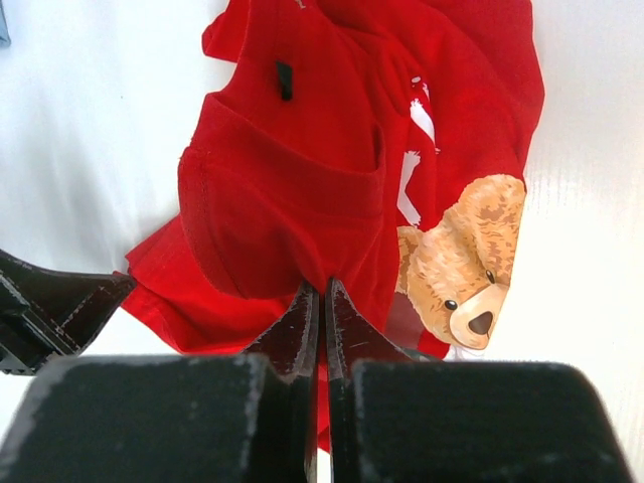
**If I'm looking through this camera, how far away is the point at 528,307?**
29.0 cm

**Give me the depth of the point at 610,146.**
26.3 cm

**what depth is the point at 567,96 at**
26.5 cm

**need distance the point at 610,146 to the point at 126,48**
39.9 cm

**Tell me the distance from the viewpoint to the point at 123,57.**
35.2 cm

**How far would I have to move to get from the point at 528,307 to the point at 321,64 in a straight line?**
22.7 cm

